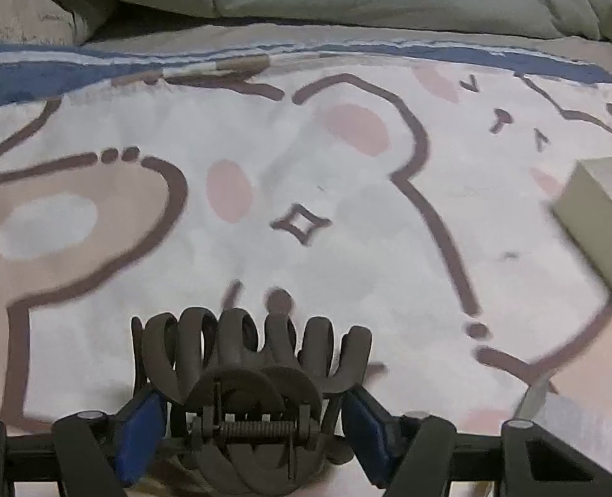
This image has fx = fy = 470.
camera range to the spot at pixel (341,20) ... 0.527 metres
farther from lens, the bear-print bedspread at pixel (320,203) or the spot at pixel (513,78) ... The spot at pixel (513,78)
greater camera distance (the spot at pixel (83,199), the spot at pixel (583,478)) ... The spot at pixel (83,199)
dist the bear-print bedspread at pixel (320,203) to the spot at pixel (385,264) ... 0.056 metres
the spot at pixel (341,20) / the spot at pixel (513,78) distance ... 0.220 metres
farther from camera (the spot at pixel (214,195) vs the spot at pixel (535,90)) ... The spot at pixel (535,90)
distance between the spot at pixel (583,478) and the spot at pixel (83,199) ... 0.279 metres
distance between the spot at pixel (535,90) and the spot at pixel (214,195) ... 0.349 metres
